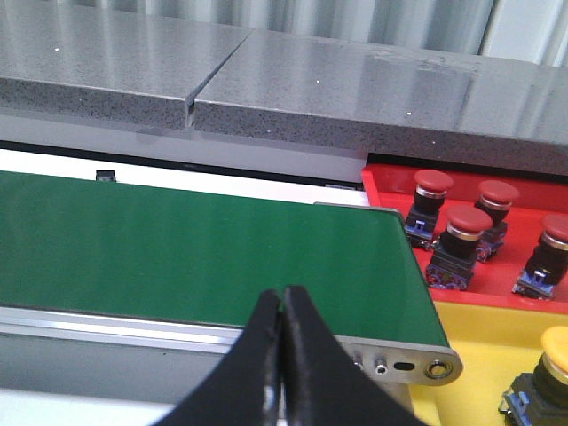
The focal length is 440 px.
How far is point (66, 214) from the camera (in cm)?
32.5
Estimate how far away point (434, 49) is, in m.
1.026
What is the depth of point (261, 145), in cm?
53.9
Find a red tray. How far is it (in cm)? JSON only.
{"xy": [389, 184], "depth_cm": 55.1}
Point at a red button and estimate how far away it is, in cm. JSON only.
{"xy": [435, 181], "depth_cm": 42.5}
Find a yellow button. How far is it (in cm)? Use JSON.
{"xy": [555, 337], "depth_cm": 25.2}
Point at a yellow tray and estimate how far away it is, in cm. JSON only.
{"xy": [495, 341], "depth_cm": 34.5}
